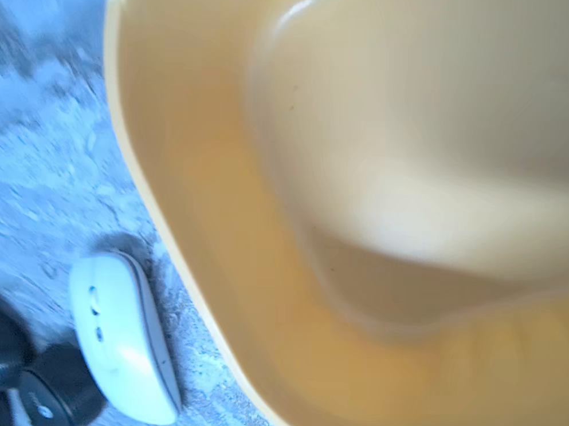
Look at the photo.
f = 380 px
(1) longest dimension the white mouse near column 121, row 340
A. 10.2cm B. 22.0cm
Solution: A. 10.2cm
